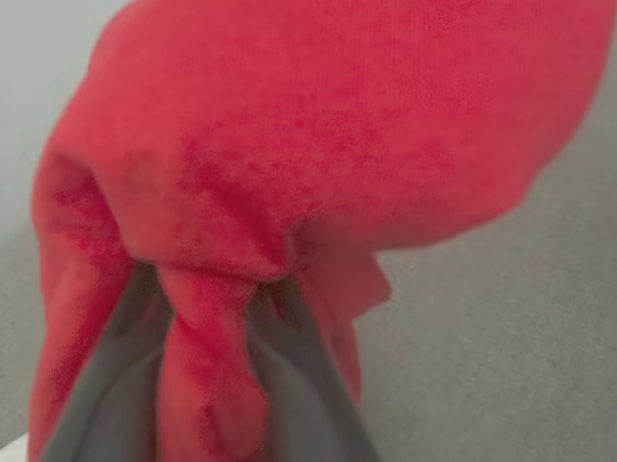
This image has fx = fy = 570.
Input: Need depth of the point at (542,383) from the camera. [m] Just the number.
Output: 0.284
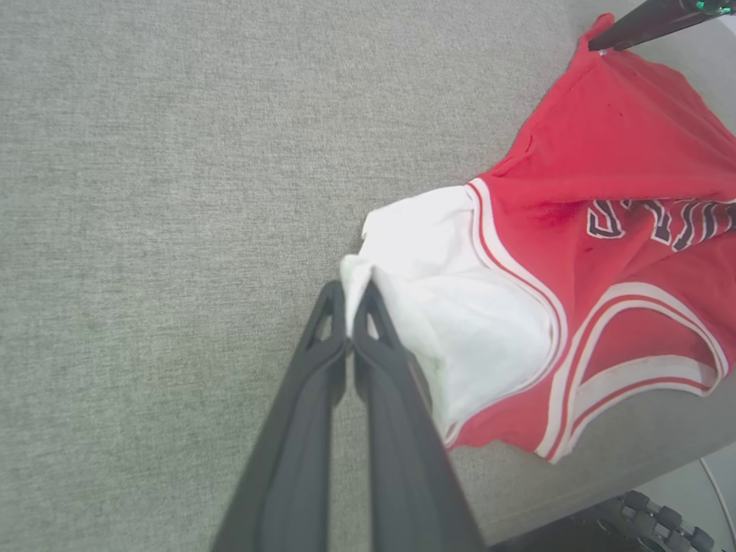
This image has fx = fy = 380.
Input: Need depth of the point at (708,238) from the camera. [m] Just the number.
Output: 0.251
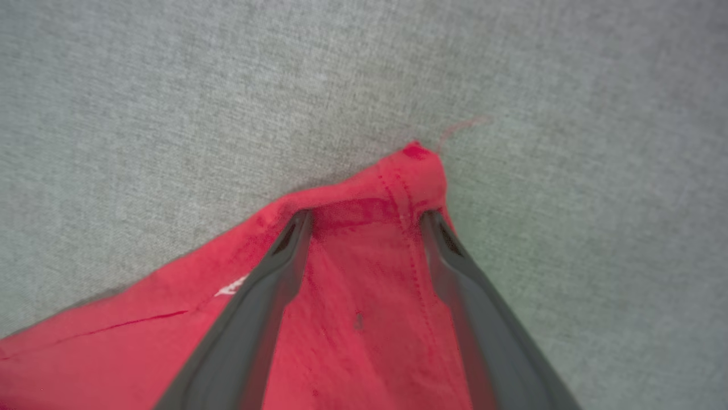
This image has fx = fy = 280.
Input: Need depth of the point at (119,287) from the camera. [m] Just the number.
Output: 0.109
